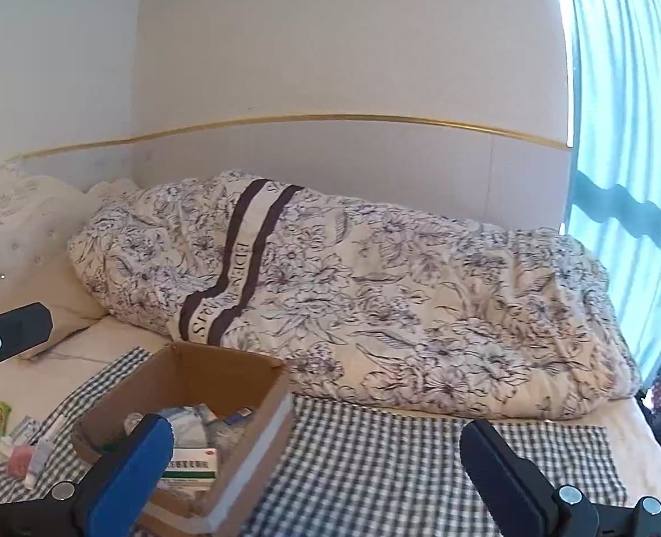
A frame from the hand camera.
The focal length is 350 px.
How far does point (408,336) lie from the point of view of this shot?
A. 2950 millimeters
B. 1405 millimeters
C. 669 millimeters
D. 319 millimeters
C.

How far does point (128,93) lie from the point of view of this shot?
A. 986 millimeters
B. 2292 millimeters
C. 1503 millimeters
C.

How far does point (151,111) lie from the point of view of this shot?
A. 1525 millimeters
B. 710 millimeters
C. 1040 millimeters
A.

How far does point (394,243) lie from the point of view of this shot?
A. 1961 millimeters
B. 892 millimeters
B.

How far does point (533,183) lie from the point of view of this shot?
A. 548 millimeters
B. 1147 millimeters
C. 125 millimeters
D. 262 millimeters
B.

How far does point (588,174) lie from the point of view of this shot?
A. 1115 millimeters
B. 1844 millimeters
A.

